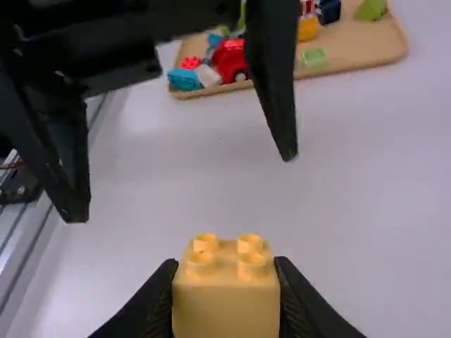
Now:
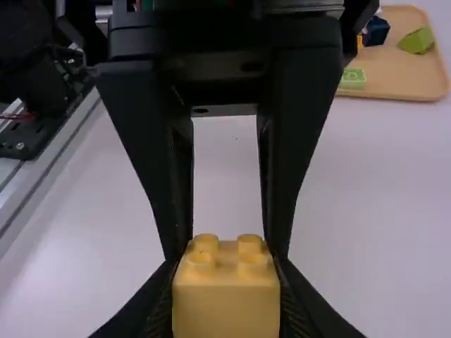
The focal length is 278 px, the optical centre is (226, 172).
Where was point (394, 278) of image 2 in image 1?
[388, 231]
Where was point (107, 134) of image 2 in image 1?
[99, 163]
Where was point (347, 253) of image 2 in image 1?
[339, 219]
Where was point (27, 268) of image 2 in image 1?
[47, 299]
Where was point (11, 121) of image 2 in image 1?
[10, 170]
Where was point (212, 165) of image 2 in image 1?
[200, 168]
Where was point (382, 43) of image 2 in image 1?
[338, 18]
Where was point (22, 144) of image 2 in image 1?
[22, 188]
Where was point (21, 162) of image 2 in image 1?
[25, 204]
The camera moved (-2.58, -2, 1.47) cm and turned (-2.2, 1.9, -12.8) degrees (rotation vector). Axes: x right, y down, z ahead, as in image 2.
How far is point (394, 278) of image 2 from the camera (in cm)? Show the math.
Match in image 1: (388, 231)
Lens distortion: small
With the camera's turn undone = (388, 231) rotated by (2.2, -1.9, 12.8) degrees = (359, 251)
Disparity in x = 359 - 394 = -35 px
Pixels from centre = 359 - 226 = 133 px
Depth = (focal length · move right - pixels from centre · move ahead) / disparity = (278 · (-2.58) - 133 · 1.47) / (-35) = (-717.24 - 195.51) / (-35) = -912.75 / (-35) = 26.1 cm
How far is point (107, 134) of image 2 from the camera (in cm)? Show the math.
Match in image 1: (99, 163)
Lens distortion: small
With the camera's turn undone = (99, 163) rotated by (2.2, -1.9, 12.8) degrees = (94, 123)
Disparity in x = 94 - 107 = -13 px
Pixels from centre = 94 - 226 = -132 px
Depth = (focal length · move right - pixels from centre · move ahead) / disparity = (278 · (-2.58) - (-132) · 1.47) / (-13) = (-717.24 - (-194.04)) / (-13) = -523.2 / (-13) = 40.2 cm
